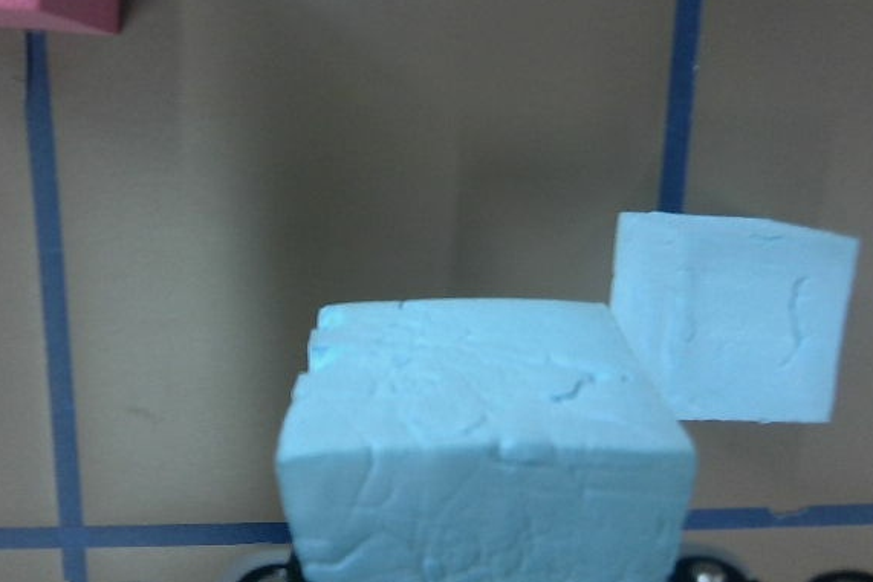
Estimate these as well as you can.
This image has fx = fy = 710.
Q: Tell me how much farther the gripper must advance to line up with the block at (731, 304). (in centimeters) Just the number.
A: 6.7
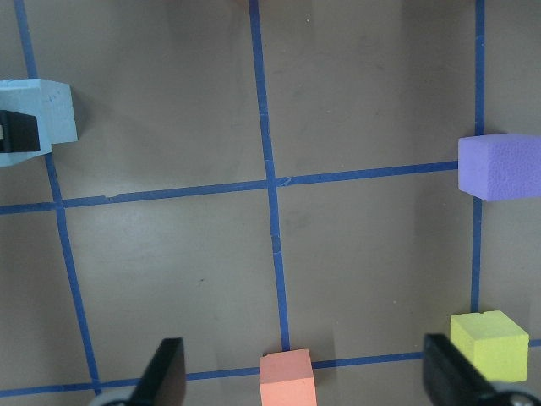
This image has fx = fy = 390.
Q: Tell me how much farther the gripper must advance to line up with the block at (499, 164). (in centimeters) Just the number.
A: 23.1
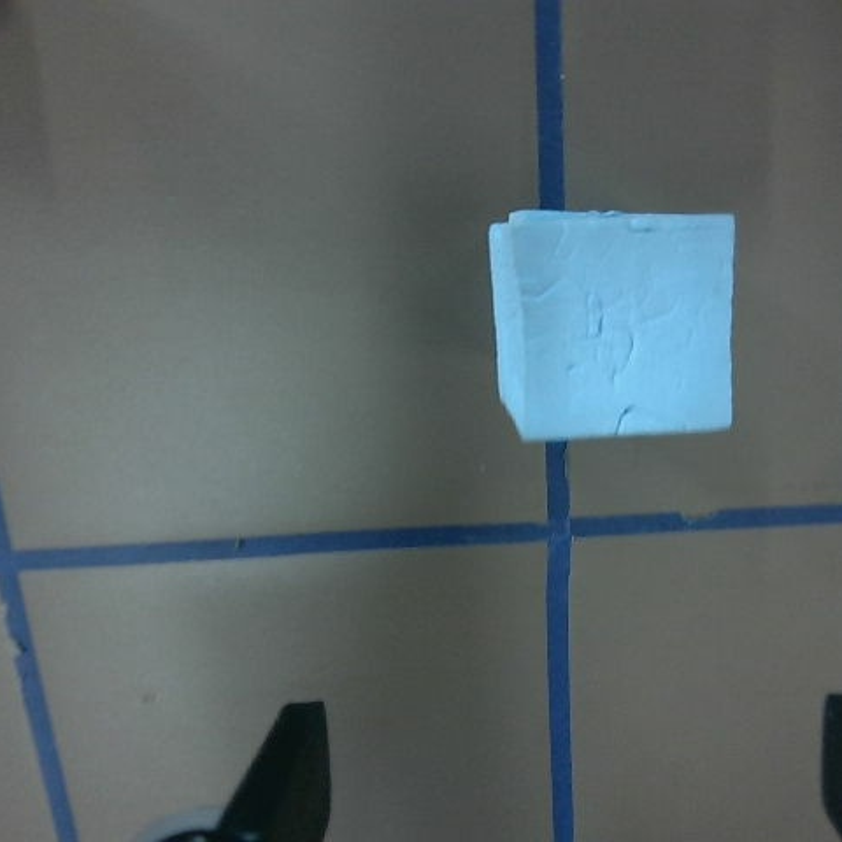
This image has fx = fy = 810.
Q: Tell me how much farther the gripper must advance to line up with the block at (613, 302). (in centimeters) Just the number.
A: 6.4
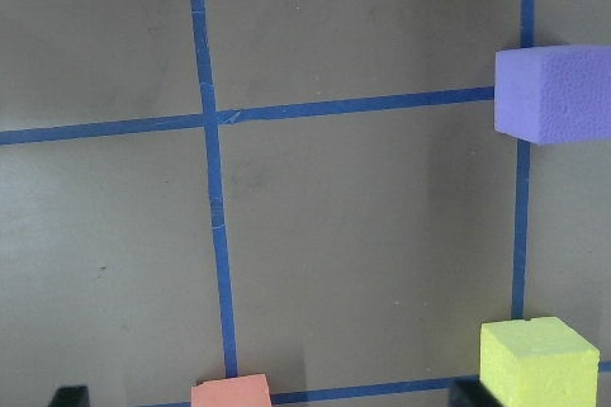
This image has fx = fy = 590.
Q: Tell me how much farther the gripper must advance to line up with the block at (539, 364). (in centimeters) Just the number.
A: 25.4
